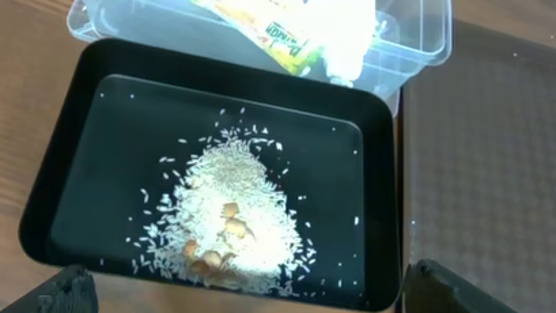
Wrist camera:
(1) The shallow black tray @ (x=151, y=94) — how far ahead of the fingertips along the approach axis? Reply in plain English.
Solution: The axial distance from the jaws to the shallow black tray is 29.6 centimetres.
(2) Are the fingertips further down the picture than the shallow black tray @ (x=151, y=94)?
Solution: Yes.
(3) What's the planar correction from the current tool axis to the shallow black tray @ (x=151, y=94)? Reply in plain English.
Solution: The sideways and vertical offset from the gripper's axis to the shallow black tray @ (x=151, y=94) is 8.5 centimetres to the left and 7.2 centimetres down.
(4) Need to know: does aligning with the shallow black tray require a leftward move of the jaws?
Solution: Yes.
